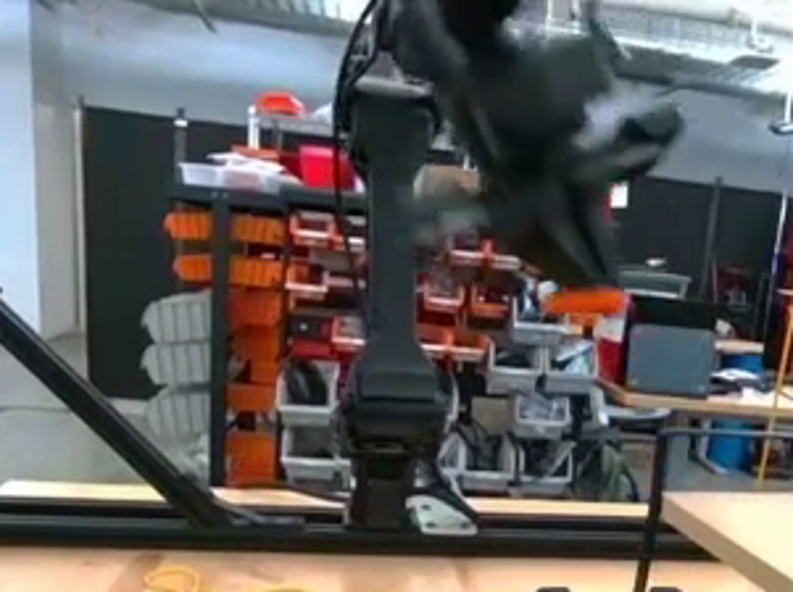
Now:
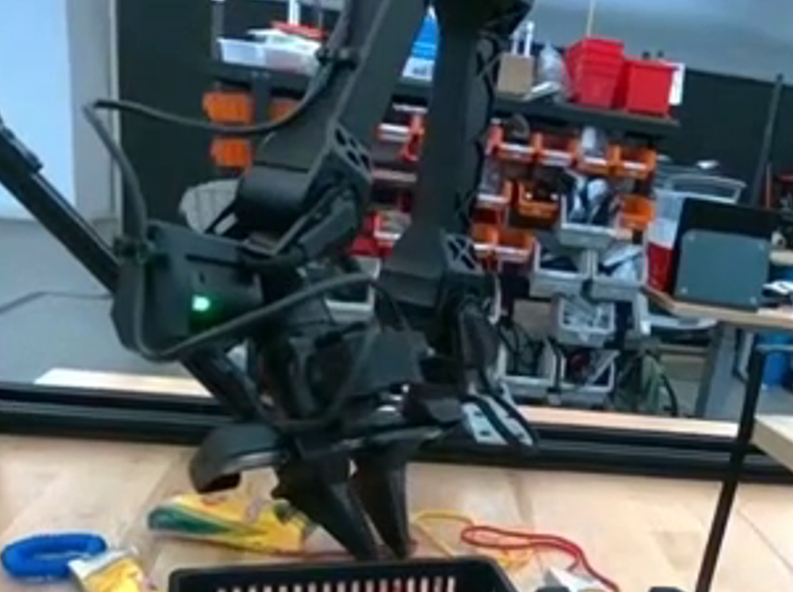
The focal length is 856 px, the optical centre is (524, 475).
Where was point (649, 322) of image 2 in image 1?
[607, 413]
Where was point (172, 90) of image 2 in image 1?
[135, 212]
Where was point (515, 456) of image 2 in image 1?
[462, 545]
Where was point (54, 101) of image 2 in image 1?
[19, 227]
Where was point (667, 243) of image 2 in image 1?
[617, 337]
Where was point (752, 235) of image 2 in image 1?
[696, 327]
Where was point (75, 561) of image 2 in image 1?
out of view
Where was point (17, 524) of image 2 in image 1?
out of view
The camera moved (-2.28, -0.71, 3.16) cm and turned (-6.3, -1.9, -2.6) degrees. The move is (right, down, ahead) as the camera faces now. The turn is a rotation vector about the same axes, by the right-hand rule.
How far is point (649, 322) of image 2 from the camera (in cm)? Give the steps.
Match in image 1: (607, 413)
Lens distortion: small
Corrected for the turn = (607, 413) rotated by (6.3, 1.9, 2.6) degrees = (642, 321)
Disparity in x = 642 - 649 = -7 px, too small to triangulate
Depth by eye ~ 239.6 cm
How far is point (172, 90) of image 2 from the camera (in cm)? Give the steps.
Match in image 1: (135, 212)
Lens distortion: small
Corrected for the turn = (135, 212) rotated by (6.3, 1.9, 2.6) degrees = (168, 92)
Disparity in x = 168 - 172 = -4 px, too small to triangulate
Depth by eye ~ 340.6 cm
